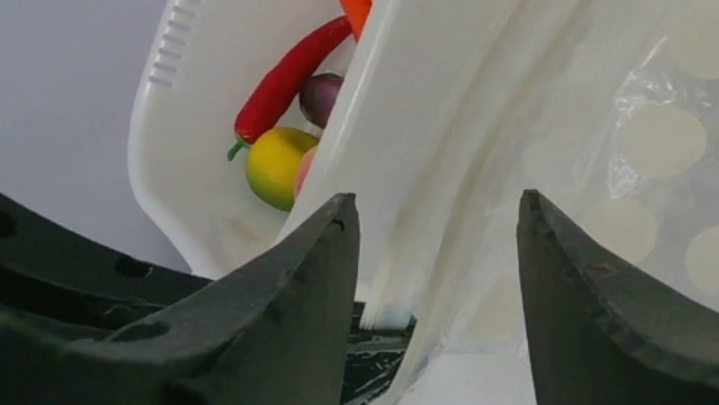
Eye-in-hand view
1. Suppose the picture is drawn on a screen starting at its bottom row. Which shows up first, the red chili located at column 298, row 65 or the yellow fruit located at column 271, row 167?
The yellow fruit
2. Would a leftward sideways sweep of the gripper, in the camera's view, be the direction that could clip the yellow fruit located at column 271, row 167?
Yes
3. As the wrist camera sees it, which direction, left or right, takes the gripper away from contact with the red chili located at column 298, row 65?
Right
